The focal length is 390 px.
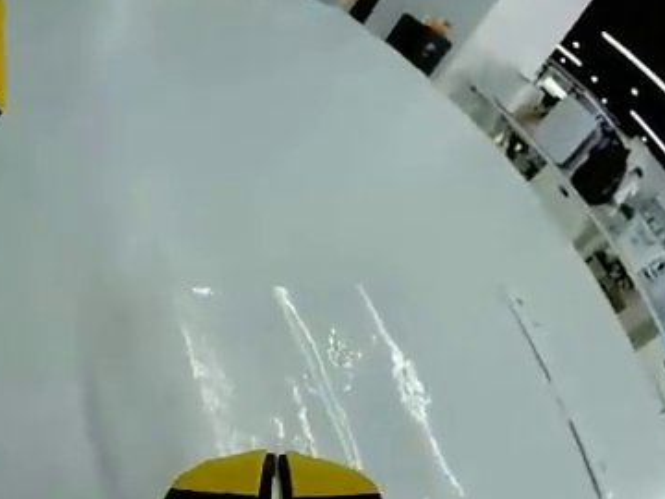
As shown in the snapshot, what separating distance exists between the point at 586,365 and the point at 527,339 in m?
0.20

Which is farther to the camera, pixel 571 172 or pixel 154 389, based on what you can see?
pixel 571 172

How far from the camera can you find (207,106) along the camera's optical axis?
34.7 cm

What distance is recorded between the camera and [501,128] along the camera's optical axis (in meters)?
3.04

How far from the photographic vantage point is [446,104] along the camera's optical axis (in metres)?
1.08

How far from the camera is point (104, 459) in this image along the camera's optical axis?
4.91 inches

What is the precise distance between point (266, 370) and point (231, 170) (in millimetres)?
167

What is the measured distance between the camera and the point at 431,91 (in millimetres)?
1102

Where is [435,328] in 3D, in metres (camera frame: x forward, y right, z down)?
(0.314, 0.087, 0.065)

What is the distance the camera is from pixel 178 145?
0.28m

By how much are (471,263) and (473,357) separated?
14.5 cm

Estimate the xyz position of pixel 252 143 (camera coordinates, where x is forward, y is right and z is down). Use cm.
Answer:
(34.2, -7.2, -9.8)

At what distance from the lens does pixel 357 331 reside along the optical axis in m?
0.26

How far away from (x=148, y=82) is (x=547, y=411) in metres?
0.53

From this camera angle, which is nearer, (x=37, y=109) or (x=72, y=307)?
(x=72, y=307)

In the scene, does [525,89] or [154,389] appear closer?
[154,389]

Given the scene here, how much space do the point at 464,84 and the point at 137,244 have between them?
330.5cm

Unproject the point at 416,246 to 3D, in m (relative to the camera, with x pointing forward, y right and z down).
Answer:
(0.385, 0.085, -0.003)

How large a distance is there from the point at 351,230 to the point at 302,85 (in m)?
0.28

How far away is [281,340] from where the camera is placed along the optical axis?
0.22 metres

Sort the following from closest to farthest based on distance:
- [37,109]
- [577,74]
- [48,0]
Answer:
1. [37,109]
2. [48,0]
3. [577,74]

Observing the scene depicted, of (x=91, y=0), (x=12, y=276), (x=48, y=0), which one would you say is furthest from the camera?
(x=91, y=0)

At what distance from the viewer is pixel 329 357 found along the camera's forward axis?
0.23 m
